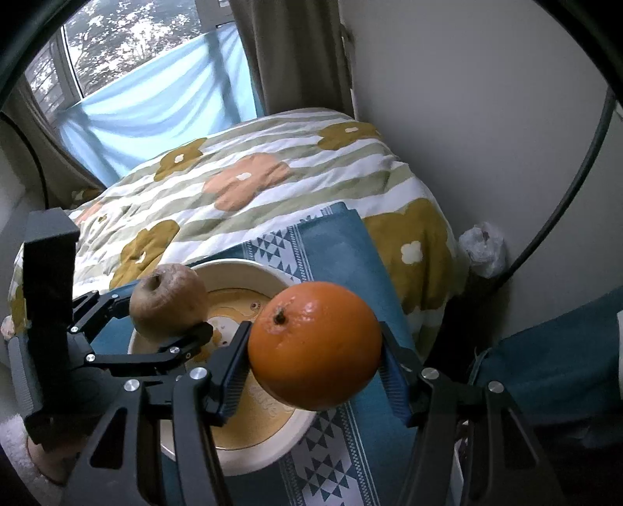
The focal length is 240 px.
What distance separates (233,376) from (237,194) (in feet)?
2.17

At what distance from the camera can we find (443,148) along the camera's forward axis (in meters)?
0.63

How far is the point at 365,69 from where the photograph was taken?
0.81 m

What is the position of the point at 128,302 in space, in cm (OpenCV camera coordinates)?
(-16.7, 3.3, 16.8)

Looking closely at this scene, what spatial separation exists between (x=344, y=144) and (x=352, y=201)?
0.28 meters

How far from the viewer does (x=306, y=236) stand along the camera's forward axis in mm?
271

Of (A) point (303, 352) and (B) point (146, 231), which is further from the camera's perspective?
(B) point (146, 231)

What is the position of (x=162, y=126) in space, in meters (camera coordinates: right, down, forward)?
(-0.891, -0.834, 1.039)

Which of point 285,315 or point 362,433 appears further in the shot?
point 362,433

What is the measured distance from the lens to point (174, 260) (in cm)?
53.7

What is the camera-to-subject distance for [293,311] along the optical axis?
3.54 inches

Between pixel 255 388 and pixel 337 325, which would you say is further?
pixel 255 388

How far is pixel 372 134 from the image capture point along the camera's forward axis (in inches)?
28.66

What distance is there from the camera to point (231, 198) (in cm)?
65.1

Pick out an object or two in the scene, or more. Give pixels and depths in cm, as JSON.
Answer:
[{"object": "blue patterned cloth", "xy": [342, 249], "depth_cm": 25.2}, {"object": "flowered striped quilt", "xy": [272, 187], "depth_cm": 65.9}]

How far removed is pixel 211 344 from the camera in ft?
0.68

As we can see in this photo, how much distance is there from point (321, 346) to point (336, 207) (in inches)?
9.57

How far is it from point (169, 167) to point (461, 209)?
3.865 feet
